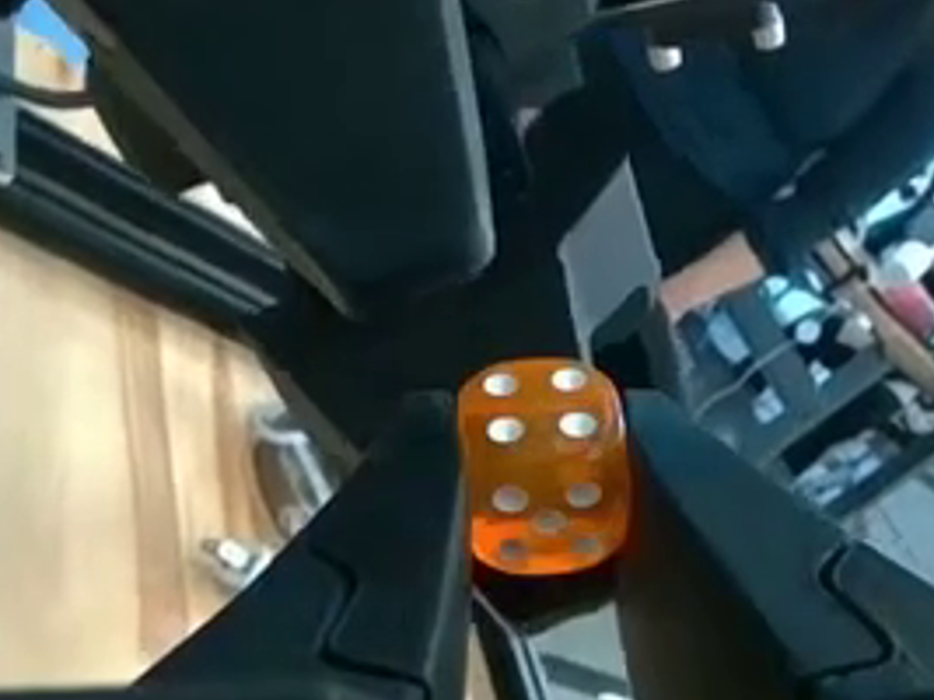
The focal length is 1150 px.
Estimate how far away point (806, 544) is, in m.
0.075
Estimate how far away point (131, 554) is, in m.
0.443
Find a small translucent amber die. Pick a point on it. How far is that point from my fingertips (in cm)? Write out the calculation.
Where the fingertips would meet: pixel (566, 464), depth ~ 10.9 cm
Small translucent amber die: pixel (547, 474), depth ~ 9.5 cm
Forward = object depth - fingertip depth = 9.5 - 10.9 = -1.4 cm
Right of the fingertips ~ -0.3 cm
Down from the fingertips ~ -0.2 cm
Total distance = sqrt(forward**2 + right**2 + down**2) = sqrt((-1.4)**2 + (-0.3)**2 + (-0.2)**2) = 1.4 cm
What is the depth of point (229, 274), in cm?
60.8
